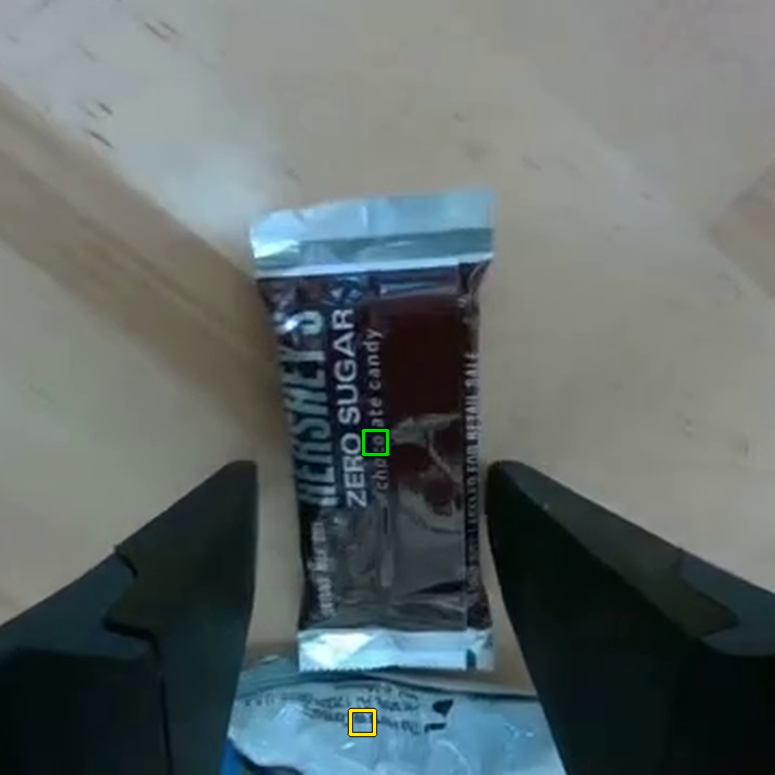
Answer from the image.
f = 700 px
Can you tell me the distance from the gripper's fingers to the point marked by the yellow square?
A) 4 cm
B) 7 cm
A)
